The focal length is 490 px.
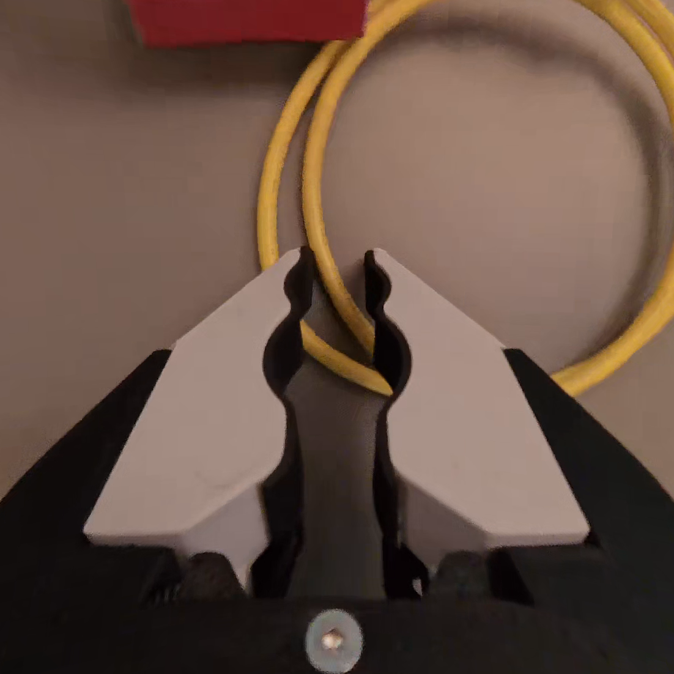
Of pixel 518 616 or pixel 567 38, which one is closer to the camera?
pixel 518 616

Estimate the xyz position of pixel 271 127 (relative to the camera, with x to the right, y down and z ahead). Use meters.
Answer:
(-0.021, -0.067, 0.153)

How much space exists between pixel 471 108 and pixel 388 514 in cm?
13.3

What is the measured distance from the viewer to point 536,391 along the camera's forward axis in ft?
0.282

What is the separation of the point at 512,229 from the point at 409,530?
11.4 cm

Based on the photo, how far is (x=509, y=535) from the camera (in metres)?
0.065

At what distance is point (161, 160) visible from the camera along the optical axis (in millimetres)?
151

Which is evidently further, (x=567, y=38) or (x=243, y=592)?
(x=567, y=38)

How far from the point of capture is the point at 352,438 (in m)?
0.156

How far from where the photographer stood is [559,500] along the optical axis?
6.9 cm

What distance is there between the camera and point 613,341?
160mm

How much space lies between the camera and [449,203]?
0.157 m

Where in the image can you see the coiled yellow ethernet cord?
[503, 158]

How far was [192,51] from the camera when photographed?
15.1 cm

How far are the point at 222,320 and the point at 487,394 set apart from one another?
0.054 meters

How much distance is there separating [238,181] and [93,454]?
103 millimetres

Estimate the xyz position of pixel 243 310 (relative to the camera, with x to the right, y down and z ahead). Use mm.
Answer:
(-20, -6, 105)
